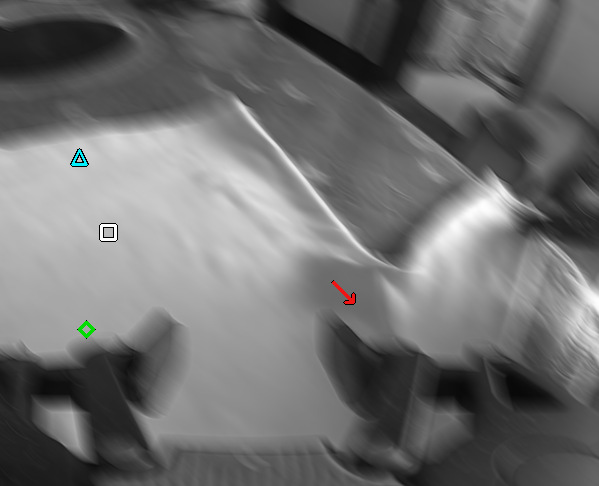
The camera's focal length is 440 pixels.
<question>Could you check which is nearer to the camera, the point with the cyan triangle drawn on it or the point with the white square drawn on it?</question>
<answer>point with the white square drawn on it</answer>
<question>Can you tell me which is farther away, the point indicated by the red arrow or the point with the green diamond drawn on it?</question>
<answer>point indicated by the red arrow</answer>
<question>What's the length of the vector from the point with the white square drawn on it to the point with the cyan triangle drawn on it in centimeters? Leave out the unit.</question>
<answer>7.8</answer>
